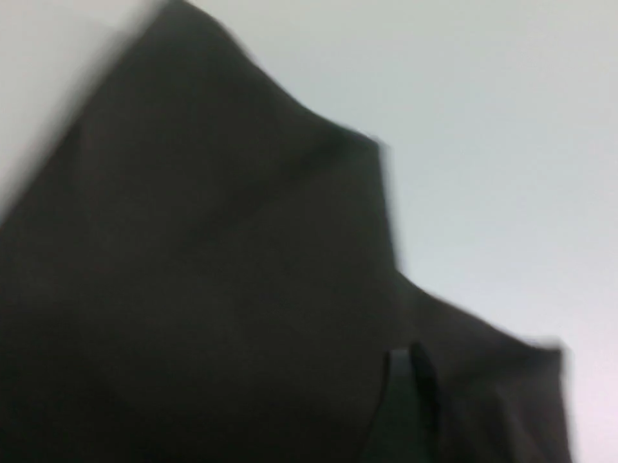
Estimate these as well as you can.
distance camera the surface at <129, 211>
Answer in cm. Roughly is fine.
26 cm
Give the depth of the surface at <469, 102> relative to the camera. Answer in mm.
282 mm
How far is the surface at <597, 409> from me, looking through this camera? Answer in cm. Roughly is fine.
25 cm
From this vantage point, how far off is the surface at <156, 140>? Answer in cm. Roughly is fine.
27 cm
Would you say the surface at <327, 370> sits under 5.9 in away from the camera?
nope
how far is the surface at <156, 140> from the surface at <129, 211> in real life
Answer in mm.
35 mm
